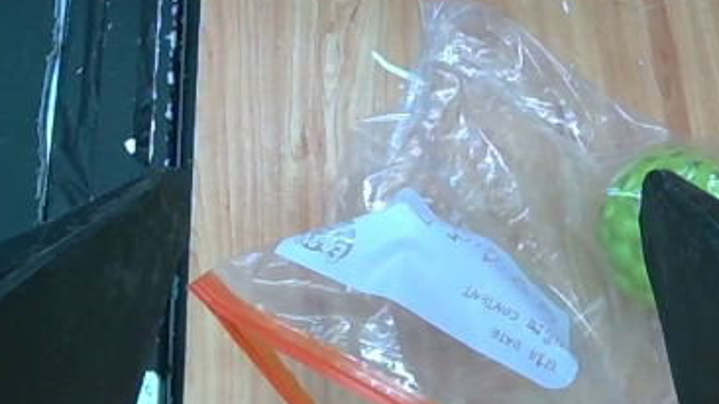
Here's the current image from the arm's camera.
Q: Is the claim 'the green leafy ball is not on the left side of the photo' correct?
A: yes
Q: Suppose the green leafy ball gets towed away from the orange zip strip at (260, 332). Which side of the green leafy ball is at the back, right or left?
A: left
